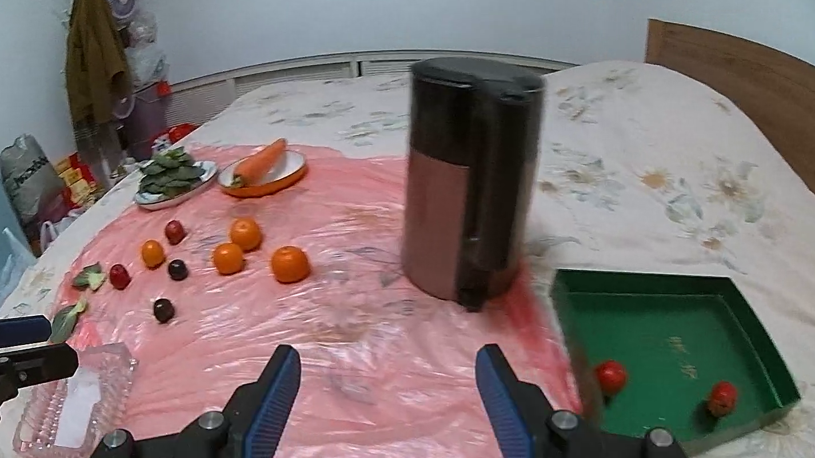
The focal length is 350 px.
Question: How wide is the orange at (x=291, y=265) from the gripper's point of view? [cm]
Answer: 4.2 centimetres.

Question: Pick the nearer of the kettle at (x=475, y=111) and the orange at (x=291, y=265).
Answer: The kettle.

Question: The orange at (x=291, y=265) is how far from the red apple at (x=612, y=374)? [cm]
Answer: 33.8 centimetres.

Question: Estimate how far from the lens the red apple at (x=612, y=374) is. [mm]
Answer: 236 millimetres.

